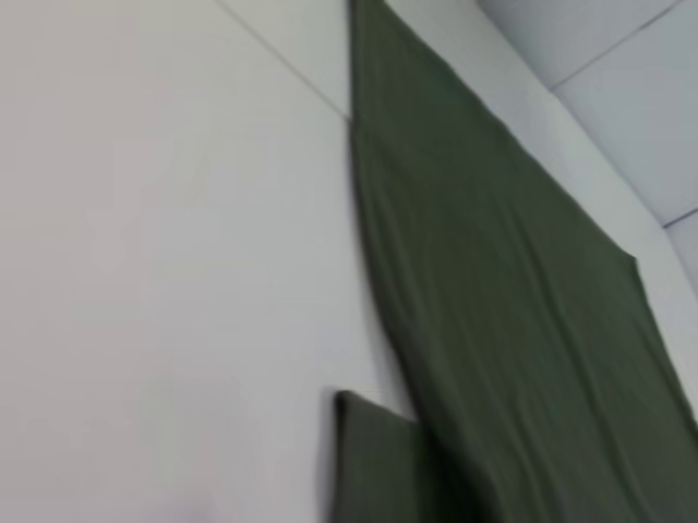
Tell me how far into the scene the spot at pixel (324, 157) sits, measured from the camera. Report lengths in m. 0.37
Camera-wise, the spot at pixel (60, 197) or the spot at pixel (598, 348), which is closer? spot at pixel (60, 197)
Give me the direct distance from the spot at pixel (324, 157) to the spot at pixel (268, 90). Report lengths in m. 0.05
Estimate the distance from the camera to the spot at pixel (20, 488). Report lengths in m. 0.16
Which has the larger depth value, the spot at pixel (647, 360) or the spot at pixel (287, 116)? spot at pixel (647, 360)
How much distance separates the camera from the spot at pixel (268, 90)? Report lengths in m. 0.36
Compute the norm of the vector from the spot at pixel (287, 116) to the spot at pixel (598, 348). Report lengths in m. 0.34
